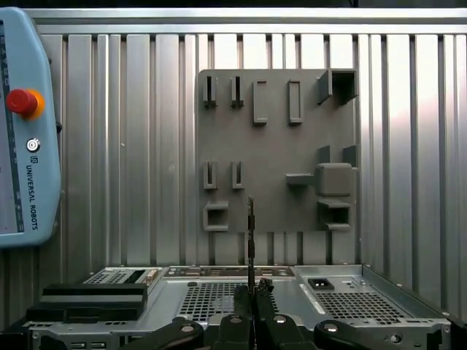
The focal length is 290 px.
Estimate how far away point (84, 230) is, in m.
0.387
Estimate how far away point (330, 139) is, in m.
0.383
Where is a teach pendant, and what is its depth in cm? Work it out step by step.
Location: (25, 123)
Opposite edges: (30, 19), (30, 245)
Span in pixels = 245 − 19 = 226 px
True span ≈ 27.7 cm
Distance from the camera = focal length × true span ÷ span in pixels = 290 × 27.7 ÷ 226 = 35.5 cm
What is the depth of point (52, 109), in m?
0.350
